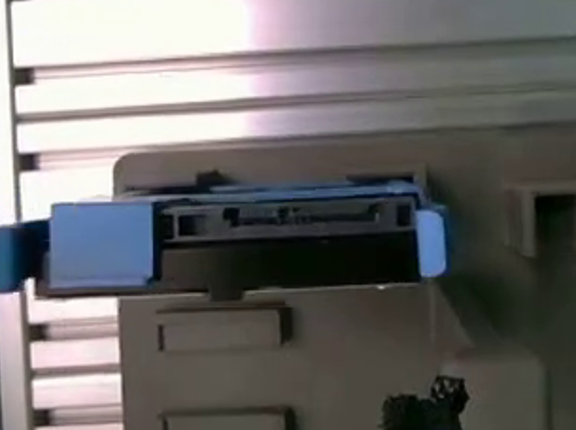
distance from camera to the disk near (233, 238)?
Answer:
About 19.8 centimeters.
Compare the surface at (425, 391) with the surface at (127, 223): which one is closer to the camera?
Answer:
The surface at (127, 223).
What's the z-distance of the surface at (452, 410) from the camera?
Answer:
About 15.9 centimeters.
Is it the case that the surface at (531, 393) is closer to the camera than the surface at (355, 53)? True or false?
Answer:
True.
